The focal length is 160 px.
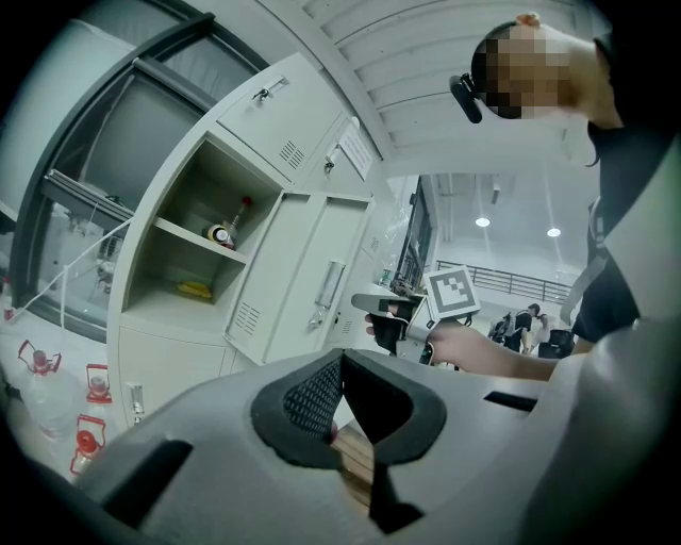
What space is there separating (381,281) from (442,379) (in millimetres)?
931

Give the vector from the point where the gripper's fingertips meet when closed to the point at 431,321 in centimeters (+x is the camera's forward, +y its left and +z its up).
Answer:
(7.1, -10.6, -1.2)

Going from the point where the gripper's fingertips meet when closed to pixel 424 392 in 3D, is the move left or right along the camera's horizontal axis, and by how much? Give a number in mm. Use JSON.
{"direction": "right", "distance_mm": 28}

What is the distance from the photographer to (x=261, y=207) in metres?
0.516

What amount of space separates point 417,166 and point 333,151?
142.8 cm

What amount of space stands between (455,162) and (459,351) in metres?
1.849

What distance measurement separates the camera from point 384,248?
3.119ft

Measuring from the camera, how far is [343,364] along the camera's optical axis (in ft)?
0.320

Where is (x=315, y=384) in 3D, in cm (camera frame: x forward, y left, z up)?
(7.3, 1.3, -6.0)

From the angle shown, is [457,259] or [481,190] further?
[457,259]

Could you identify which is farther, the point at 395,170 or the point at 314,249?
the point at 395,170

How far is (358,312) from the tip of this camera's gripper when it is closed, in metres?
0.738

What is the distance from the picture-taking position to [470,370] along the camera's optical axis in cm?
17.2

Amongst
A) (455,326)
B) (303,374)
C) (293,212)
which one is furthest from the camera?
(293,212)

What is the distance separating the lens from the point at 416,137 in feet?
4.383

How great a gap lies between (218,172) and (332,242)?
1.604 ft

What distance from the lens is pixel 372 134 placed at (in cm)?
135.4

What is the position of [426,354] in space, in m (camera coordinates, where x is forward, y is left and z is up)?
(0.193, -0.119, -0.118)

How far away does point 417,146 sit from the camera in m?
1.435

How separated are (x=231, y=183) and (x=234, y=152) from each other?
250 millimetres

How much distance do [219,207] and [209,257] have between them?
218 millimetres

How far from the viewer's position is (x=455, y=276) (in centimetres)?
19.0

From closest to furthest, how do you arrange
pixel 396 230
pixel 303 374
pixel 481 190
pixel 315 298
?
pixel 303 374, pixel 315 298, pixel 396 230, pixel 481 190

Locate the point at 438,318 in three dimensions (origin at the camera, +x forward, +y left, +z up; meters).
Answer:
(0.178, -0.122, -0.061)

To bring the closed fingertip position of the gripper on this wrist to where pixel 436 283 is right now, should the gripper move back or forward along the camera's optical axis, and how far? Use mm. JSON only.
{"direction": "forward", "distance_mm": 87}

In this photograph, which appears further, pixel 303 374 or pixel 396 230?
pixel 396 230

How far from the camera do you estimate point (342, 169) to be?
1.835 ft
